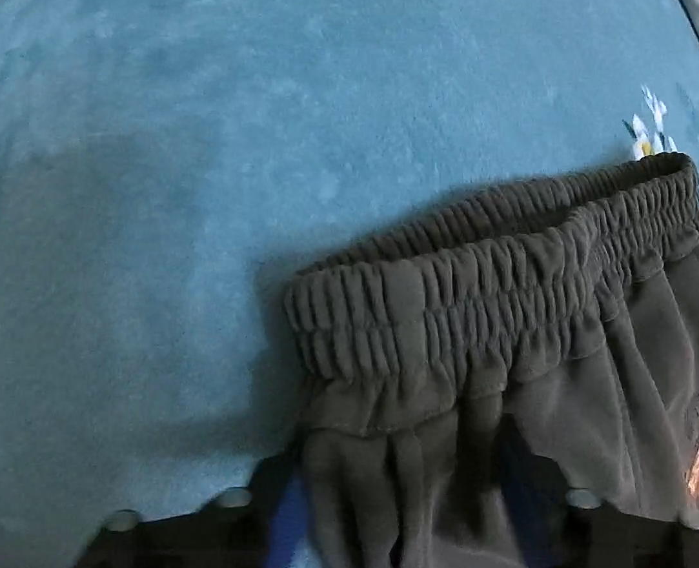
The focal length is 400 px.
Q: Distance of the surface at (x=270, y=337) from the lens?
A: 12.2 cm.
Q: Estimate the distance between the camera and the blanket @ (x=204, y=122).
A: 11.3 cm.
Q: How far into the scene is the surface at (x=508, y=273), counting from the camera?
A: 11.7 cm.
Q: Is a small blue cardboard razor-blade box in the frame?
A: No.
